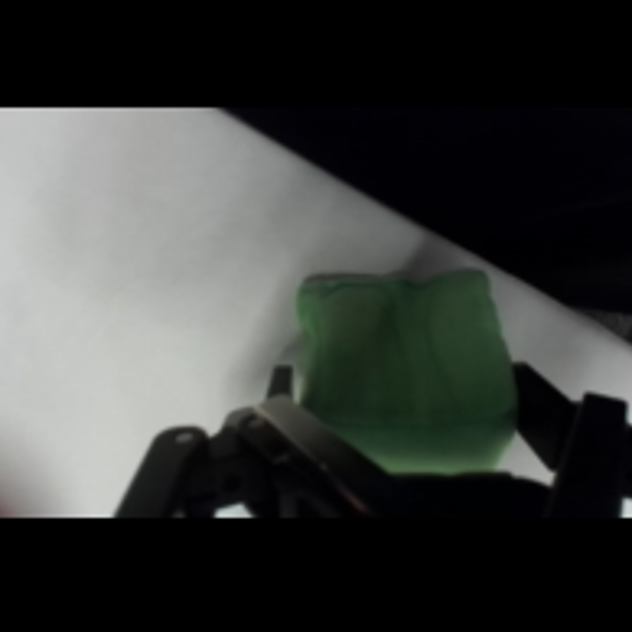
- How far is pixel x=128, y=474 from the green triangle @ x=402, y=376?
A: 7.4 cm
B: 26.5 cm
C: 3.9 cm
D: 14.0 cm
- D: 14.0 cm
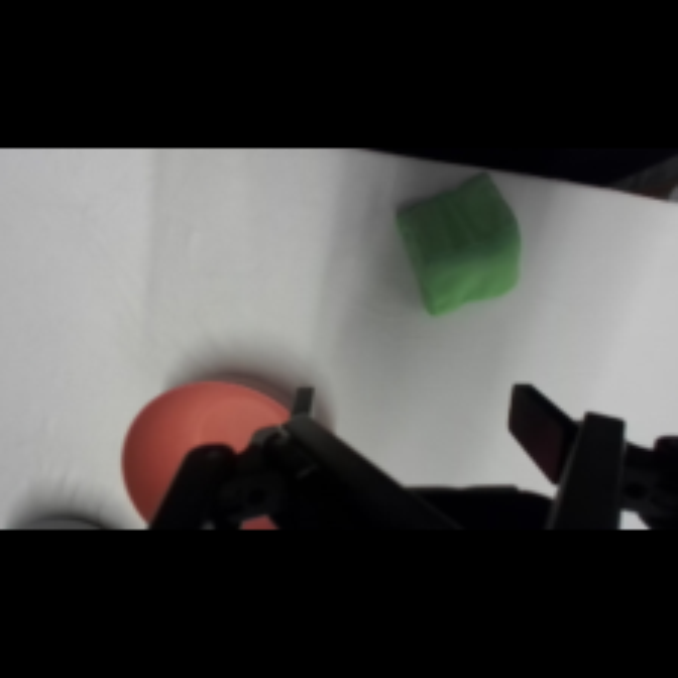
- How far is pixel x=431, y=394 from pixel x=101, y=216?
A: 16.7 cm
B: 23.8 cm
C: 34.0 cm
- C: 34.0 cm
